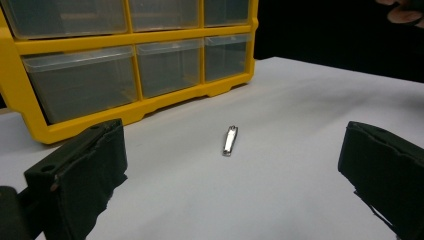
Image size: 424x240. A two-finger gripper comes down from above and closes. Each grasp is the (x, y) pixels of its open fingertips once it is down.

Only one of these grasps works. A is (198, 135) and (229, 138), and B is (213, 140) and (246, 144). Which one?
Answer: B

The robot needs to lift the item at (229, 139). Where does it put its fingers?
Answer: [[217, 139], [243, 143]]

